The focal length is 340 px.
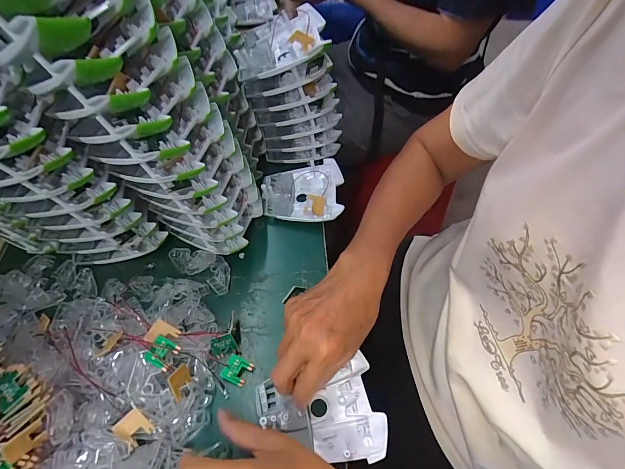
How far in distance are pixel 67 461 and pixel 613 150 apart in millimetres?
443

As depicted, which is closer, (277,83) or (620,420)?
(620,420)

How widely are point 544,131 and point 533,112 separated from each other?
0.062ft

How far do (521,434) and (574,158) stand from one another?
10.18 inches

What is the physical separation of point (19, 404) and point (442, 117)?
1.522 feet

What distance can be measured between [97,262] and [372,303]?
323mm

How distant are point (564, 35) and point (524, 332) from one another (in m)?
0.248

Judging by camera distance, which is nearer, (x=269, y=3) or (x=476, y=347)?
(x=476, y=347)

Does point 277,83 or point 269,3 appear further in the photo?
point 269,3

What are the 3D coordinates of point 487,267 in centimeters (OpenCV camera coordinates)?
(17.4, 3.3, 33.6)

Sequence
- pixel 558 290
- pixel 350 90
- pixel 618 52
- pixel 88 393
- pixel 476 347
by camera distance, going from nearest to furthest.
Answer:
pixel 618 52, pixel 558 290, pixel 88 393, pixel 476 347, pixel 350 90

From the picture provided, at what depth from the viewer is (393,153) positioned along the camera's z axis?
2.780ft

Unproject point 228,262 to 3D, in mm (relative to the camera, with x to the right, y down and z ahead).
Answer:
(-102, 34, 407)

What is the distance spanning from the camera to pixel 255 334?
36.4cm

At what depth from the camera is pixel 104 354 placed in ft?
1.014

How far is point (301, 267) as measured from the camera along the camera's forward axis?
0.411 meters

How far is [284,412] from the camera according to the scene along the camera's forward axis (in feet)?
1.038

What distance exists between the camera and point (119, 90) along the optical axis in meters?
0.251

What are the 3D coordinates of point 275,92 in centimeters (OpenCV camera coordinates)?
(-4.3, -16.6, 39.4)

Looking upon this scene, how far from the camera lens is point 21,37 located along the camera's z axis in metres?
0.205

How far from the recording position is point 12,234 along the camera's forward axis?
1.235 ft

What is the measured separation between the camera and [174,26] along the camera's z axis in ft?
0.954

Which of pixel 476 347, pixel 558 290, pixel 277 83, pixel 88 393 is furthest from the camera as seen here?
pixel 277 83
